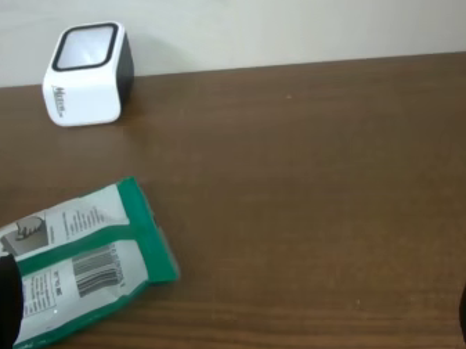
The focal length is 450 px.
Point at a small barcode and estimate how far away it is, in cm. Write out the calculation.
Pixel: (97, 263)
Endpoints: (75, 277), (118, 263)
Size in the image = √((118 - 75)² + (277 - 263)²) = 45 px
Real size ≈ 3.1 cm
Depth = focal length × real size / size in the image = 450 × 3.1 / 45 = 31.0 cm
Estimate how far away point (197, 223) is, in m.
0.365
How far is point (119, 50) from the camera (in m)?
0.544
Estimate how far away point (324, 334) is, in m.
0.265
